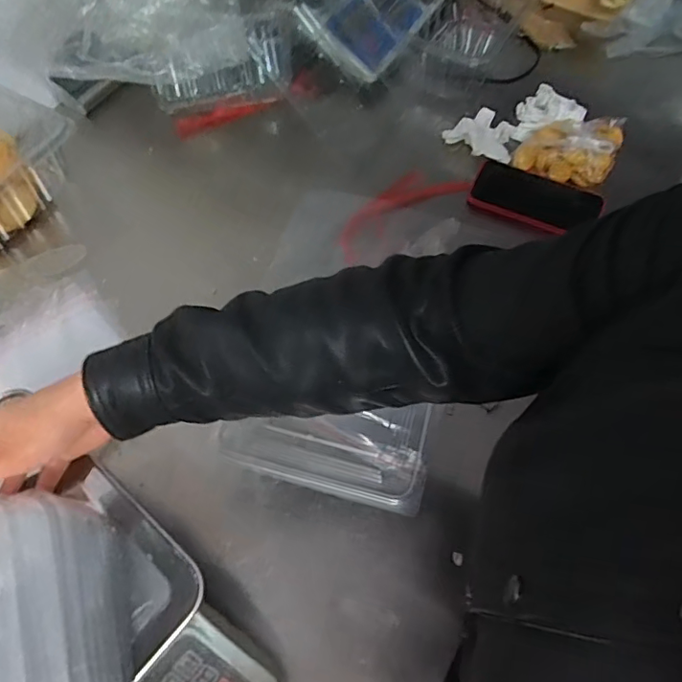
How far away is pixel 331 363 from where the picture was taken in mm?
335

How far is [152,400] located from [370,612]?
286mm

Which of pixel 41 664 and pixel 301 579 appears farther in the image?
pixel 301 579

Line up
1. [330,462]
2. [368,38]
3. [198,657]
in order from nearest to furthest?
1. [198,657]
2. [330,462]
3. [368,38]

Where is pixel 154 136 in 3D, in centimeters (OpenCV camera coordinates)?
(-27.7, -30.4, 81.4)

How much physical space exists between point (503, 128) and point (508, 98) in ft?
0.392

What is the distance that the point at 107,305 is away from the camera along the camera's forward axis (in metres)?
0.624

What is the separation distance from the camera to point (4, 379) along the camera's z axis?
554 mm

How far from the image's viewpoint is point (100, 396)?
340mm

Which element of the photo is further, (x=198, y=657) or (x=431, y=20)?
(x=431, y=20)

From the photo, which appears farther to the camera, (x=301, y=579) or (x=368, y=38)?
(x=368, y=38)

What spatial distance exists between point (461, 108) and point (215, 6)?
38.8 cm

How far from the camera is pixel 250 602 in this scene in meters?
0.484

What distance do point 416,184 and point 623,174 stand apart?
28.7 cm

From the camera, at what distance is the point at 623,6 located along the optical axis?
2.707ft

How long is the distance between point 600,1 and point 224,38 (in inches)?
23.83

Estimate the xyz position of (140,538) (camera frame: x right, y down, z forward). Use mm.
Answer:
(-146, 144, 399)

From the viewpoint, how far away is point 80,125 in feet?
2.510

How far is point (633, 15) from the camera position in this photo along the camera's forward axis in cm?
85.3

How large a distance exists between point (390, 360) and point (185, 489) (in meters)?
0.291

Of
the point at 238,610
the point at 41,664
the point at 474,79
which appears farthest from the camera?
the point at 474,79

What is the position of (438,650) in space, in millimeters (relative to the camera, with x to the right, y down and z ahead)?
(83, 265, 469)

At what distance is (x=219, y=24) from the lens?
1.887 feet
